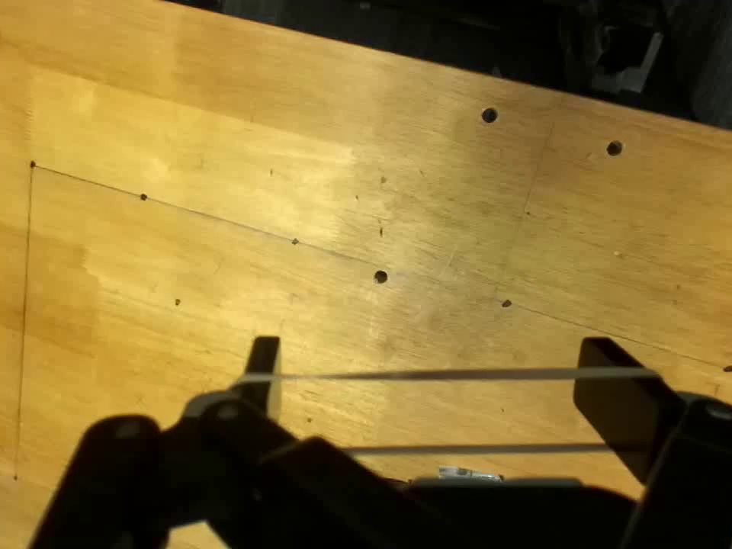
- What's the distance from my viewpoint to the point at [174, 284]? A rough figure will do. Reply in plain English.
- The camera sees the point at [174, 284] at a depth of 45 centimeters.
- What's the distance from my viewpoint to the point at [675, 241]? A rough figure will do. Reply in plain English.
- The camera sees the point at [675, 241] at a depth of 37 centimeters.
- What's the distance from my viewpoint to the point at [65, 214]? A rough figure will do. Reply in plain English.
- The camera sees the point at [65, 214] at a depth of 45 centimeters.
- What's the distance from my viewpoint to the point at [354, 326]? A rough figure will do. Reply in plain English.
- The camera sees the point at [354, 326] at a depth of 43 centimeters.
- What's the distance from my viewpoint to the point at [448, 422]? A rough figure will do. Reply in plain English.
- The camera sees the point at [448, 422] at a depth of 44 centimeters.
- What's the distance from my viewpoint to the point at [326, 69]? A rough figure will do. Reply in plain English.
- The camera sees the point at [326, 69] at a depth of 38 centimeters.
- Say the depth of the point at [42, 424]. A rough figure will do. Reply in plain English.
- The distance from the camera to the point at [42, 424] is 51 centimeters.
